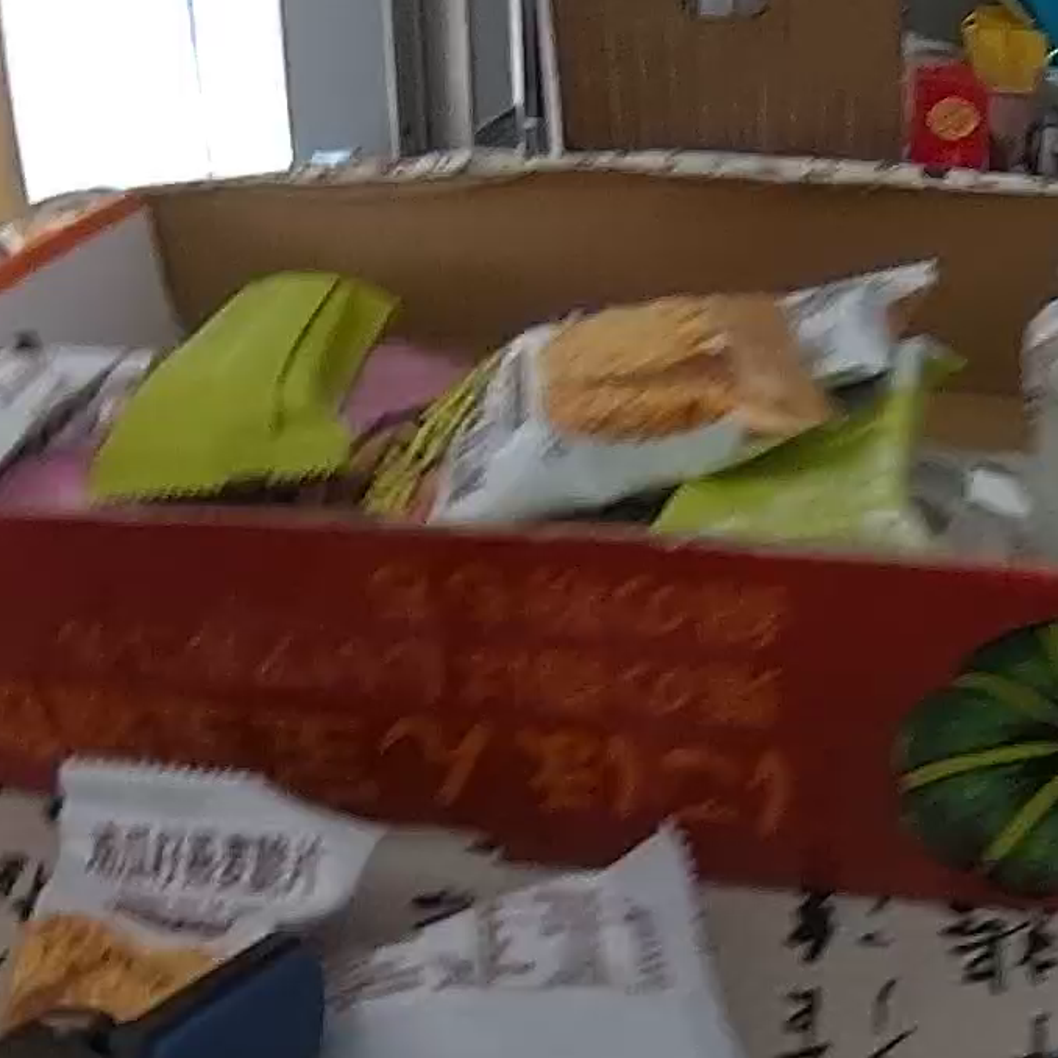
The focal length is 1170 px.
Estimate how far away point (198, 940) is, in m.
0.16
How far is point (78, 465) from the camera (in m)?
0.22
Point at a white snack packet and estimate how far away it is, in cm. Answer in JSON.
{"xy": [539, 1050], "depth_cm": 14.6}
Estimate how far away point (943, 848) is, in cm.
18.3
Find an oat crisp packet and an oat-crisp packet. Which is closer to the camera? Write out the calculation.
Oat crisp packet: pixel (173, 874), depth ~ 17.0 cm
Oat-crisp packet: pixel (651, 395), depth ~ 20.8 cm
Comparison: 17.0 < 20.8
Closer: oat crisp packet
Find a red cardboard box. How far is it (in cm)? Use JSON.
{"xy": [841, 720], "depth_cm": 16.9}
